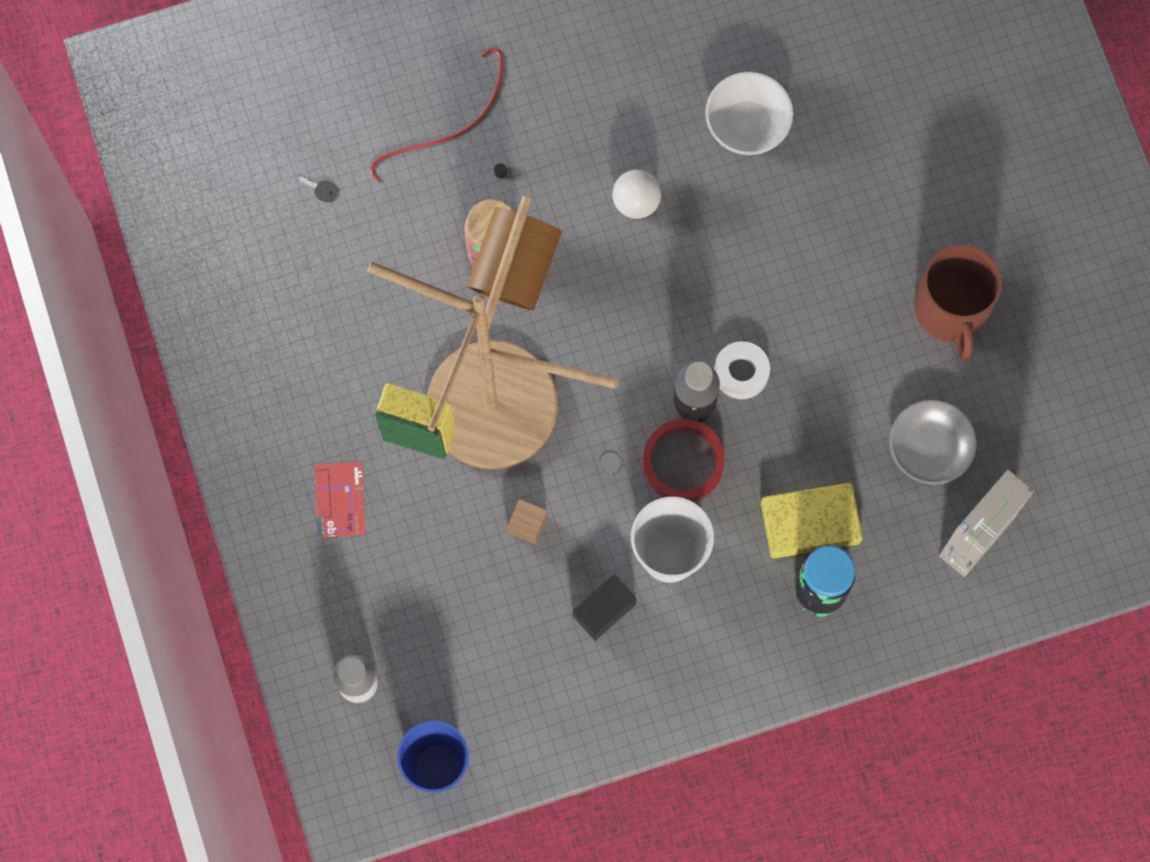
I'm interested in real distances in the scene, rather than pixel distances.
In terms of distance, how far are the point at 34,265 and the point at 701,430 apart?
772 millimetres

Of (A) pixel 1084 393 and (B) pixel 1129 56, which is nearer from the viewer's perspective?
(A) pixel 1084 393

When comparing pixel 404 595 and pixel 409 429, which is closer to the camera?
pixel 409 429

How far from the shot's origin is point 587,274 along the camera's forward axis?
3.209 m

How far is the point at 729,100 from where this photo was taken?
10.665ft

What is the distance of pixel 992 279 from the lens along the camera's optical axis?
3.138 m

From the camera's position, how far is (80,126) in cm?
395.5

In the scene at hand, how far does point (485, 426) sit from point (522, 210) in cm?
37.1

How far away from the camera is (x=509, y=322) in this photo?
319.5 centimetres

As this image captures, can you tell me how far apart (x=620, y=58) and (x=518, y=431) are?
18.82 inches

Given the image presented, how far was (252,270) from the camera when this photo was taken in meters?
3.211

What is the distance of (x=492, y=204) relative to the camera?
3.115 metres

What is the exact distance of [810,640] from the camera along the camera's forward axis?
3.104 metres

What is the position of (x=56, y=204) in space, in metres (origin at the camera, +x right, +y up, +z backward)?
(-0.653, 0.285, -3.441)

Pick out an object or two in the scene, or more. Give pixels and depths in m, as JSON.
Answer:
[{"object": "bowl", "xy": [748, 113], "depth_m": 3.252}, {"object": "coin", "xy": [610, 462], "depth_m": 3.152}]

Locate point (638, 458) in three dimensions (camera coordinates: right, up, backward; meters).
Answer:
(0.074, -0.032, -3.155)

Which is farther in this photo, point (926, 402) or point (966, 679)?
point (966, 679)

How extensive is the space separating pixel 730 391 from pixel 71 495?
1117 mm
